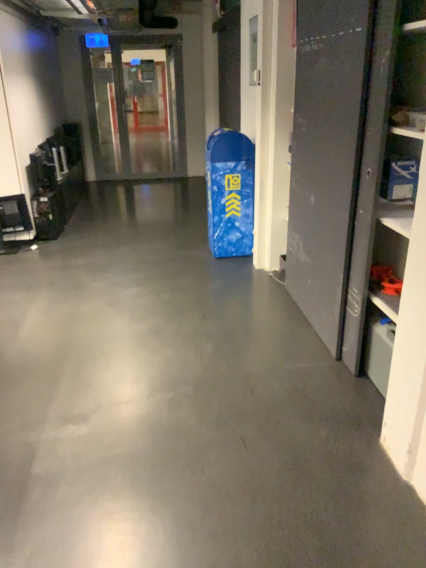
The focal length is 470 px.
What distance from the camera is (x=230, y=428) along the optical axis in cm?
218

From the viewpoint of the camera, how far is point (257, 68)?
346 centimetres

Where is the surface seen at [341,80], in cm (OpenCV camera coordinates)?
(63, -96, 231)

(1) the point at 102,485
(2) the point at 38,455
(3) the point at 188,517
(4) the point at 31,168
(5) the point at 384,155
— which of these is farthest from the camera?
(4) the point at 31,168

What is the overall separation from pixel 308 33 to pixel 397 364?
6.24ft

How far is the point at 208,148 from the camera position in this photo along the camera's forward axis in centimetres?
391

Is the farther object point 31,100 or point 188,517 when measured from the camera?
point 31,100

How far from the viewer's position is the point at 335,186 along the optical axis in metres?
2.51

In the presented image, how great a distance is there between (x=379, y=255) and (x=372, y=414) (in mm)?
870

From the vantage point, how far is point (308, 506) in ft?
5.81

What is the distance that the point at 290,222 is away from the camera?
3.33m

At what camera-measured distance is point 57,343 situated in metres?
2.91

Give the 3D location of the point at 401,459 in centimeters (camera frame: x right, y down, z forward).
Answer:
(75, 72, 188)

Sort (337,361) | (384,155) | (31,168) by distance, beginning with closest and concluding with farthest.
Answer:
(384,155)
(337,361)
(31,168)

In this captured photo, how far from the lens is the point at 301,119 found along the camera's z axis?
2906 millimetres

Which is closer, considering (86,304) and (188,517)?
(188,517)

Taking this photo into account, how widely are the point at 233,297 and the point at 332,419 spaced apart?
1.44 metres

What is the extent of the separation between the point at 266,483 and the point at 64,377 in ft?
4.16

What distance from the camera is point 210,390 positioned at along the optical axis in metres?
2.45

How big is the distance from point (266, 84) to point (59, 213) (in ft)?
8.38

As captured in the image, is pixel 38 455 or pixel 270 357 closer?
pixel 38 455

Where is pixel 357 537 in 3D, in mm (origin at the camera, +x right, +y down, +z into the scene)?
(503, 899, 1646)

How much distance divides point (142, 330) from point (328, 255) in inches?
49.5
